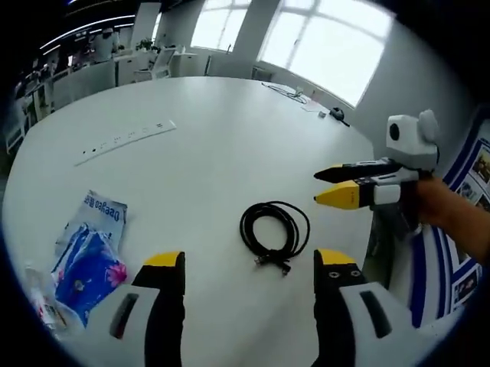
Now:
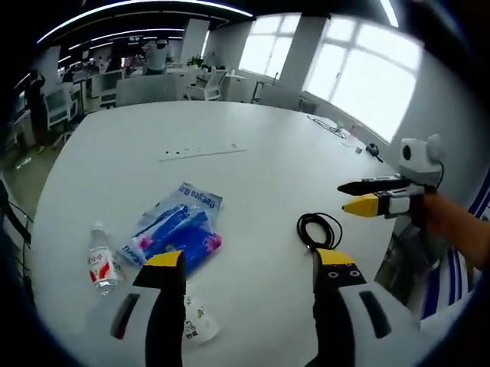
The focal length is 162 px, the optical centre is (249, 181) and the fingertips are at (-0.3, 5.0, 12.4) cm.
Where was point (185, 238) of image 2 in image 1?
[88, 270]
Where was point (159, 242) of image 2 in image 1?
[65, 280]
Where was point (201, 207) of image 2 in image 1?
[103, 223]
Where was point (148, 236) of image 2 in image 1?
[62, 270]
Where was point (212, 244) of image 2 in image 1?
[116, 276]
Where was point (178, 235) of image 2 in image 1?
[78, 268]
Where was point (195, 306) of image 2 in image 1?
out of view
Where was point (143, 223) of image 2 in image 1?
[58, 253]
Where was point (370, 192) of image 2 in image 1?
[350, 178]
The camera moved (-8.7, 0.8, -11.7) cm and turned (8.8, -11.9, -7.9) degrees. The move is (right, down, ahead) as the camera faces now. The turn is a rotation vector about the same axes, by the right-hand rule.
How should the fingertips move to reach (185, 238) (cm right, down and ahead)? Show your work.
In image 1: (88, 270)
Lens distortion: too large to triangulate
Depth by eye ≈ 23.9 cm
Right of the camera ≈ -10.5 cm
Down from the camera ≈ 9.3 cm
Offset = (right, down, depth) − fingertips = (-10.5, 9.3, 23.9) − (-0.3, 5.0, 12.4) = (-10.2, 4.3, 11.5) cm
Would the fingertips close on that exact spot? no
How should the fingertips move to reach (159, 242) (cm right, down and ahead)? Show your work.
In image 1: (65, 280)
Lens distortion: too large to triangulate
Depth by eye ≈ 20.3 cm
Right of the camera ≈ -13.5 cm
Down from the camera ≈ 9.2 cm
Offset = (right, down, depth) − fingertips = (-13.5, 9.2, 20.3) − (-0.3, 5.0, 12.4) = (-13.2, 4.2, 7.9) cm
Would the fingertips close on that exact spot? no
